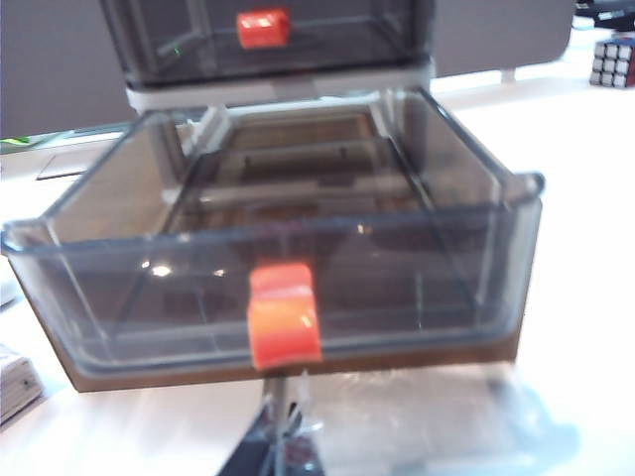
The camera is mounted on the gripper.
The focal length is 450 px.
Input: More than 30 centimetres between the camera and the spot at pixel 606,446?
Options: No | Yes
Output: No
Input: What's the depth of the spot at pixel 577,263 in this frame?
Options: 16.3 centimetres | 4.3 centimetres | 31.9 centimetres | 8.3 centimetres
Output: 31.9 centimetres
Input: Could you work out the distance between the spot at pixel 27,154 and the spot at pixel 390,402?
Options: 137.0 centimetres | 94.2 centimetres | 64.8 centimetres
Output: 64.8 centimetres
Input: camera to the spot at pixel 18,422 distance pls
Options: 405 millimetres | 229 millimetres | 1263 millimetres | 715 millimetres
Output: 229 millimetres
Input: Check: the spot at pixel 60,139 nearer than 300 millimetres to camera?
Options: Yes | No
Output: No
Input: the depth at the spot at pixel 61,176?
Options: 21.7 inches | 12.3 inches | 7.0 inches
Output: 21.7 inches
